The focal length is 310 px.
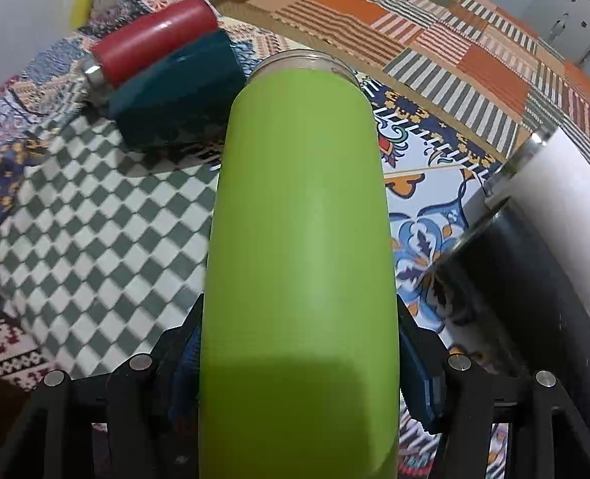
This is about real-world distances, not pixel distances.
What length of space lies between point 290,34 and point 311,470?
2.168 ft

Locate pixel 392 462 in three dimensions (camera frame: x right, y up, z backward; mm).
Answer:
(27, -64, -70)

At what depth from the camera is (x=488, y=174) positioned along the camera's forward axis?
0.727 feet

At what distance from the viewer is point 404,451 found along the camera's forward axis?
5.88 inches

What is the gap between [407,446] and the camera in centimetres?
15.1

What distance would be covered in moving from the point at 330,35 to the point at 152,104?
0.528 metres

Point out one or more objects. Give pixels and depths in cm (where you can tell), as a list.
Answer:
- white cup (580, 218)
- lime green cup (301, 253): 8.0 cm
- black cup (535, 309): 12.7 cm

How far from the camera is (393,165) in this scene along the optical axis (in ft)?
0.715

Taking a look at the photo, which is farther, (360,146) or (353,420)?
(360,146)

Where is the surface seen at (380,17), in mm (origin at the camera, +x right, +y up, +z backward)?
(201, 515, -578)

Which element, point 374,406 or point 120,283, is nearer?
point 374,406

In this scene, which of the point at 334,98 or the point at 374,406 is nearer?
the point at 374,406

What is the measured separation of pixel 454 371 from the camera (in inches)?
2.87

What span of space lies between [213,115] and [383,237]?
0.133 m

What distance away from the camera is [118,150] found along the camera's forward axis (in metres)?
0.209

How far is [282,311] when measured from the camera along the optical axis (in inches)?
2.99

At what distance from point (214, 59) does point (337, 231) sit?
5.31 inches

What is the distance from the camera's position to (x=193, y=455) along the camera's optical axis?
0.140 meters
